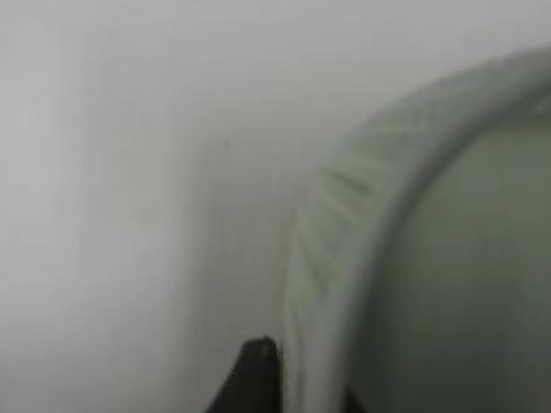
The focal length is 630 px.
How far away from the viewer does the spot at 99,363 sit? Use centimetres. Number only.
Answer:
11.9
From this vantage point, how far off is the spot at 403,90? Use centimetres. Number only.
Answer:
12.7
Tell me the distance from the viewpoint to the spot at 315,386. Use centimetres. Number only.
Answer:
9.7
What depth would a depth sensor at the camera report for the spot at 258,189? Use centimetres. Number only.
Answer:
12.2
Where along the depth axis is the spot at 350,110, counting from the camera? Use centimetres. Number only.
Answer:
12.5
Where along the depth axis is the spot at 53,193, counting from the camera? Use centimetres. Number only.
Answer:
11.5
